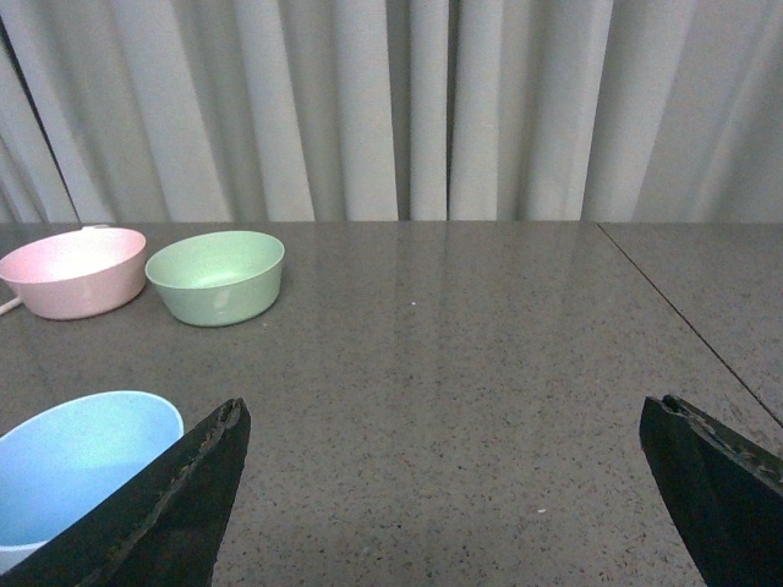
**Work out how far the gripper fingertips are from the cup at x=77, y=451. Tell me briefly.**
Distance is 196 mm.

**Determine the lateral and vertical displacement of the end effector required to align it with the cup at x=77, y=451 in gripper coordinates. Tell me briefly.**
Shift 150 mm left and 99 mm down.

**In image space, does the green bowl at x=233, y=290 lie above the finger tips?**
Yes.

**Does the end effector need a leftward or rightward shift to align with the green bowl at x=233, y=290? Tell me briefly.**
Pretty sure it's left.

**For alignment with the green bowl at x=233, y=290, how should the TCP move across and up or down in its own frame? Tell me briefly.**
The gripper should go 136 mm left and 118 mm down.

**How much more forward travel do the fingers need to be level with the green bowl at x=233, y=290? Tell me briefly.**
Around 263 mm forward.

